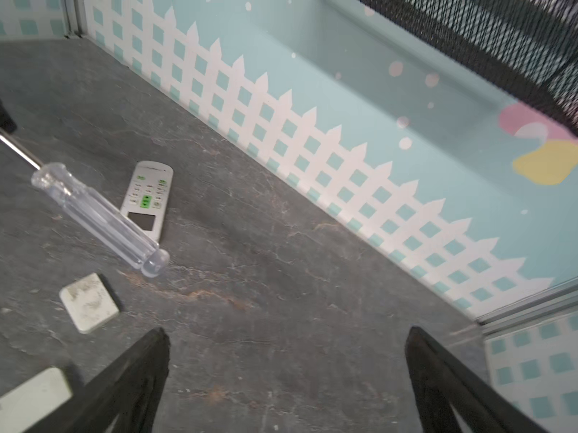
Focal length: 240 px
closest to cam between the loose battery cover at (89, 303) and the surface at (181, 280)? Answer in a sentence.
Depth-wise, of the loose battery cover at (89, 303) and the surface at (181, 280), the nearer is the loose battery cover at (89, 303).

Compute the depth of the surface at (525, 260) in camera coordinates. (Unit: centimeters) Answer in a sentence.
The surface at (525, 260) sits 46.8cm from the camera.

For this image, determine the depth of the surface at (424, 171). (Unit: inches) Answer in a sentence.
The estimated depth of the surface at (424, 171) from the camera is 18.1in.

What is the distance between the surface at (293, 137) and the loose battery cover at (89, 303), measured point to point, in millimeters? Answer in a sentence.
In the real scene, the surface at (293, 137) and the loose battery cover at (89, 303) are separated by 432mm, point to point.

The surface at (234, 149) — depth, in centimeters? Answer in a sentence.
In camera coordinates, the surface at (234, 149) has a depth of 54.3cm.

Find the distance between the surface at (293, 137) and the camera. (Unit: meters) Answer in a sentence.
The surface at (293, 137) lies at roughly 0.532m from the camera.

